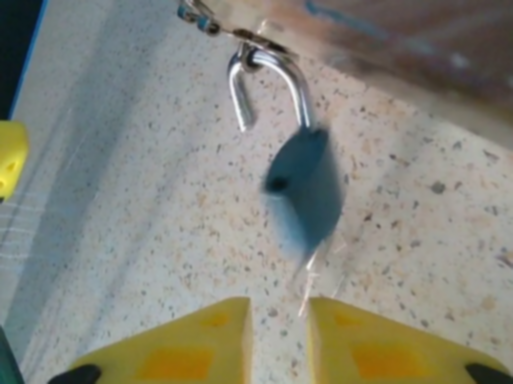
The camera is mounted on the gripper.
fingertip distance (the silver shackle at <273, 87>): 10.5 cm
